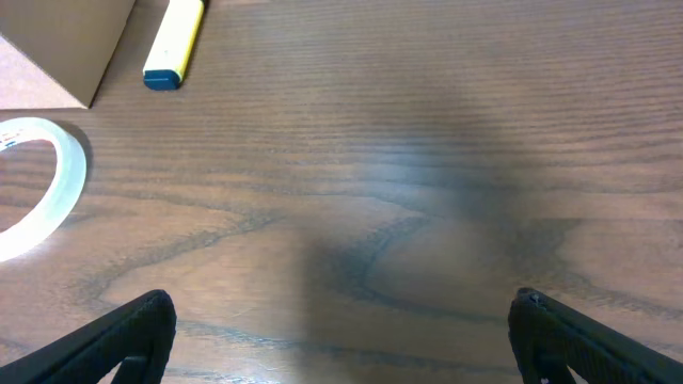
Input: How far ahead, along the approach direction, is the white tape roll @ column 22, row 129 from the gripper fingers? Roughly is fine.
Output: 0.15 m
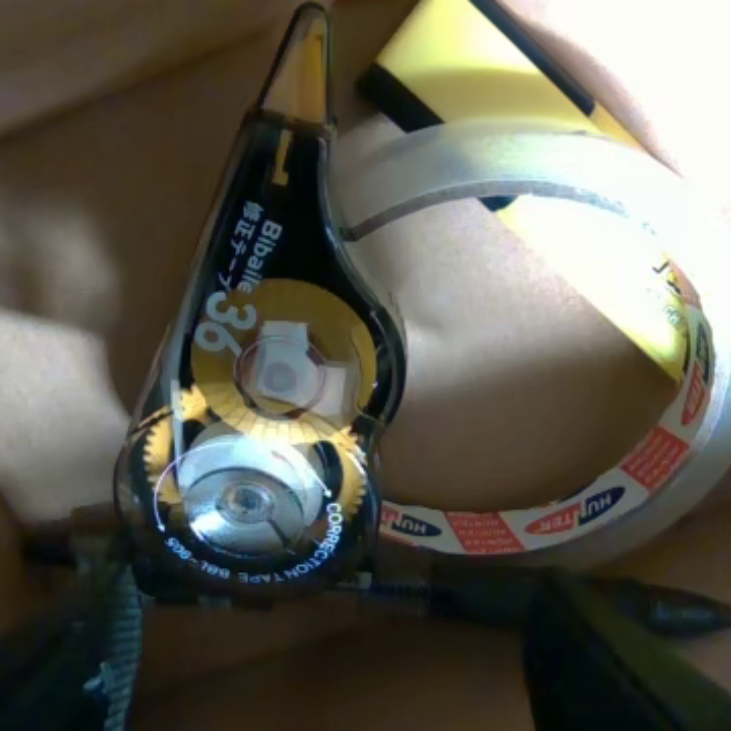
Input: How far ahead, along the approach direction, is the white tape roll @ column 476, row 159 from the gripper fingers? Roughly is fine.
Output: 0.03 m
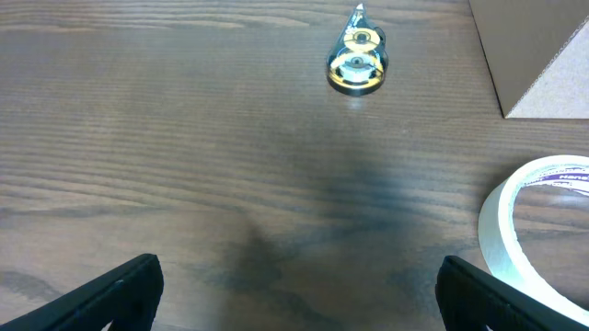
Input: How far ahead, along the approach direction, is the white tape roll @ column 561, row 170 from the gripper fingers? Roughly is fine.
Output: 0.08 m
